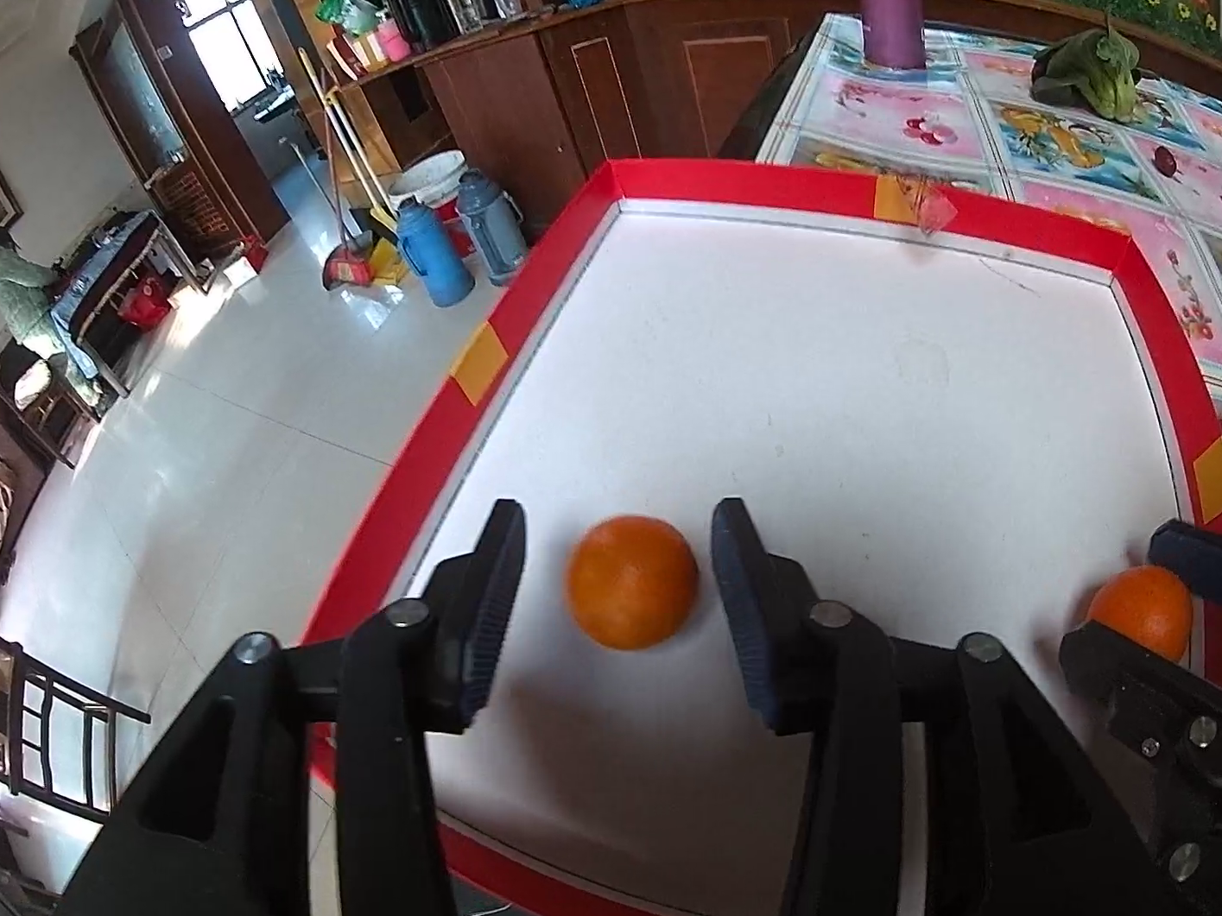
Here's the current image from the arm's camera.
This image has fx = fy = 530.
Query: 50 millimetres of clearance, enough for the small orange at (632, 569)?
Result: Yep
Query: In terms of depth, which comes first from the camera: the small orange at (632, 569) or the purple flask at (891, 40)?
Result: The small orange
